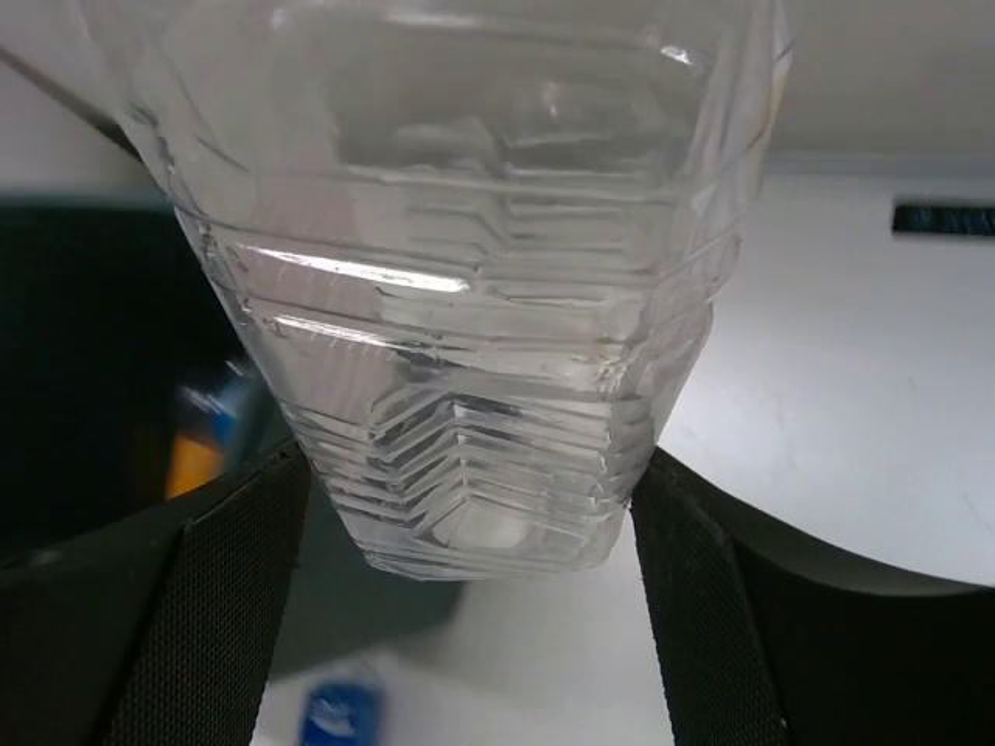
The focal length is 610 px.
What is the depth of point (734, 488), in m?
0.504
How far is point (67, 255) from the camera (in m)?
0.454
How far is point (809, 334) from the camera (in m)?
0.515
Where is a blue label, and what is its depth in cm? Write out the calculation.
Position in the image: (339, 711)
Opposite edges: (303, 714), (378, 714)
Span in pixels = 378 − 303 = 75 px
Physical span ≈ 6.5 cm
Depth = focal length × physical span ÷ span in pixels = 610 × 6.5 ÷ 75 = 52.9 cm
